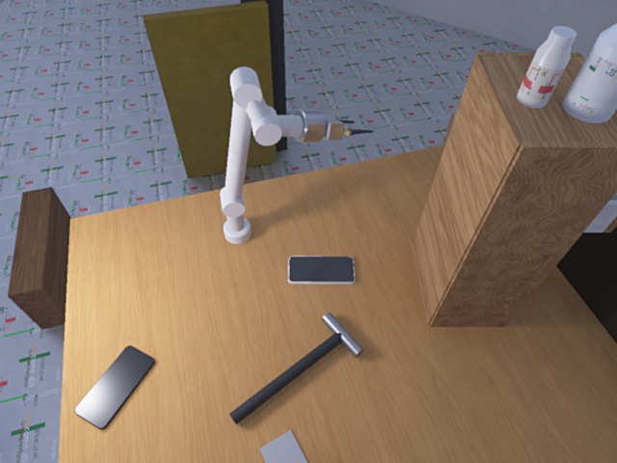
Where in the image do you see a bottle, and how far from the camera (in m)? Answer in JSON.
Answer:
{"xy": [547, 68], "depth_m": 0.578}

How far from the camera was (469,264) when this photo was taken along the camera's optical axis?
0.78m

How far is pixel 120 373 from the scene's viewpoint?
2.933ft

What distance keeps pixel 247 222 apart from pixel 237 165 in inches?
8.77

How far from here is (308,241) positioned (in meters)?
1.12

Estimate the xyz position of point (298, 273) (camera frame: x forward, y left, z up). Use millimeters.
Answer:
(1053, 24, -101)

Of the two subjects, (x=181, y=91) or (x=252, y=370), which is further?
(x=181, y=91)

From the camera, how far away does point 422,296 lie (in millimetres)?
1024

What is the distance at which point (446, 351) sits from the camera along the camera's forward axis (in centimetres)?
94.4

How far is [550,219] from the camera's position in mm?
687

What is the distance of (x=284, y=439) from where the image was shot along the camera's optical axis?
2.707 feet

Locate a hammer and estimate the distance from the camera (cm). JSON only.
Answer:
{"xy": [300, 367], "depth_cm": 89.1}

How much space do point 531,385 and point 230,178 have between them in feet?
2.52

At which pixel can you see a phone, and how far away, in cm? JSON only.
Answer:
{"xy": [321, 270], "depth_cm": 105.9}

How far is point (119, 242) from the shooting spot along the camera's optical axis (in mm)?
1112

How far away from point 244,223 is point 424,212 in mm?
443

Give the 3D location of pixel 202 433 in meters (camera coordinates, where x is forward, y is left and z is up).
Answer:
(0.833, 0.202, -0.387)

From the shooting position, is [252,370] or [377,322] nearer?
[252,370]

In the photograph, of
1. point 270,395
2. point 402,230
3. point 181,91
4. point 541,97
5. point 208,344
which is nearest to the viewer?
point 541,97

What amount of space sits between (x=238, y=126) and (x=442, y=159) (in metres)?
0.41
